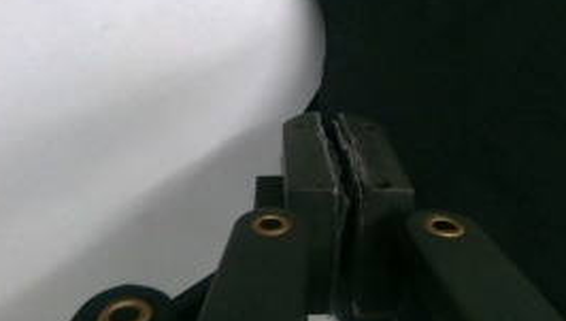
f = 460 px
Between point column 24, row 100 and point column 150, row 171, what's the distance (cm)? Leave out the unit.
4.1
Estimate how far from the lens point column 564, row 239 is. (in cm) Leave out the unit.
14.1
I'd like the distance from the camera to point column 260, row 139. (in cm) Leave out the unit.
13.8
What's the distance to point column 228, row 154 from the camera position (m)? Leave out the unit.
0.134
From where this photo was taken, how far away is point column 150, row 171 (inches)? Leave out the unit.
5.0
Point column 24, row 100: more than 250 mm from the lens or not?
No.
